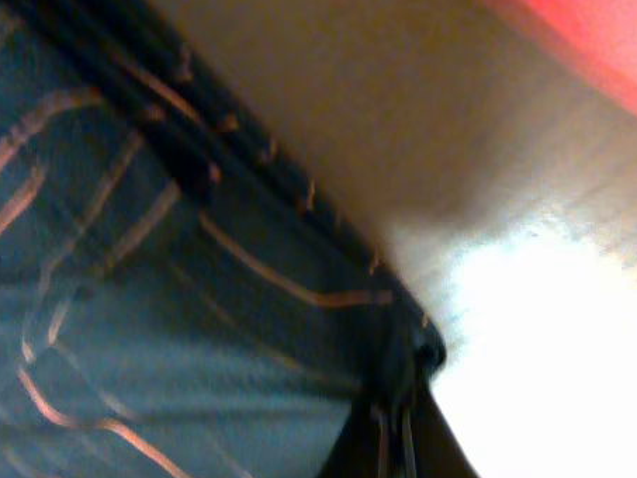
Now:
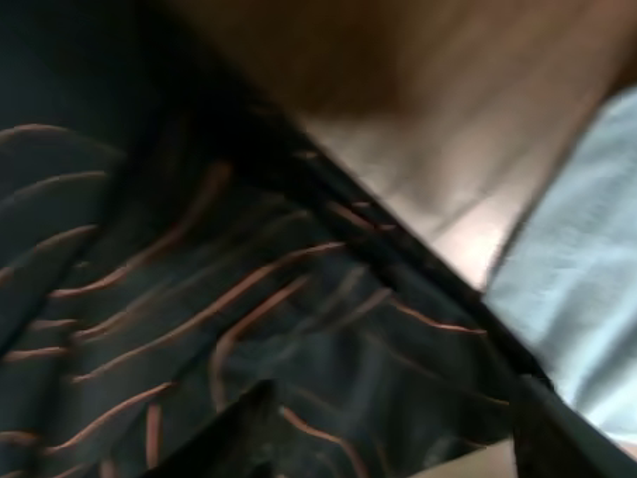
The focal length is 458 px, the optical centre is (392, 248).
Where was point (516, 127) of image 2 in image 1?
out of view
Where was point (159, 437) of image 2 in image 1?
out of view
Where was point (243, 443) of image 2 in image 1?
on the gripper
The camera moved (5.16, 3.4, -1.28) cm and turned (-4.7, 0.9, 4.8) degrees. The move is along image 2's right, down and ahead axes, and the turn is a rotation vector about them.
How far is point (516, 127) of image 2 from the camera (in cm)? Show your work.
In image 1: out of view, so can't triangulate
Depth by eye: about 10.9 cm
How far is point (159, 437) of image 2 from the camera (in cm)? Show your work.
In image 1: out of view, so can't triangulate
Depth by eye: about 15.4 cm
